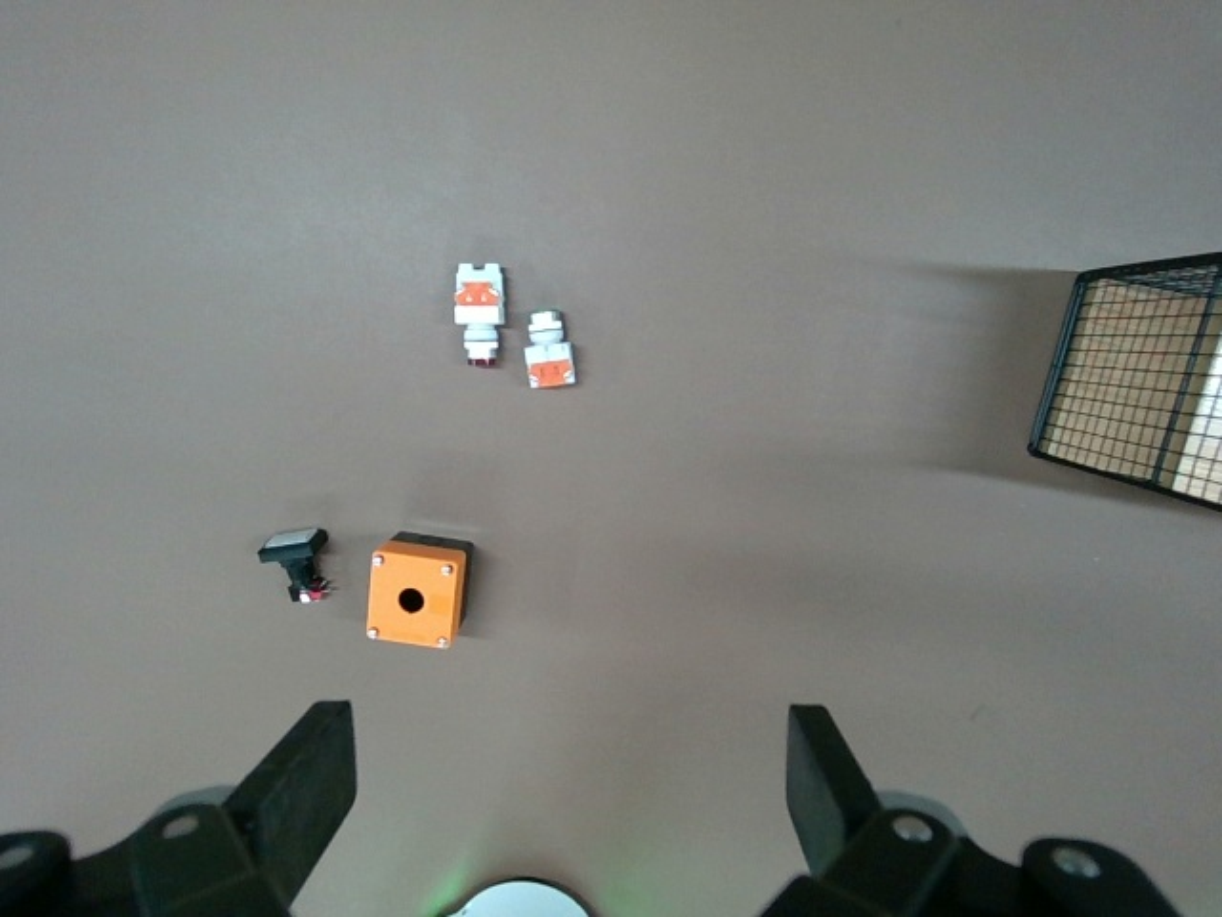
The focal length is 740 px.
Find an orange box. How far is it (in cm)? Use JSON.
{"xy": [417, 572], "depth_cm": 60.8}
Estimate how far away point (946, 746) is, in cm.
69.3
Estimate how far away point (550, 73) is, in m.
0.595
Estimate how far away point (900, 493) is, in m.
0.652
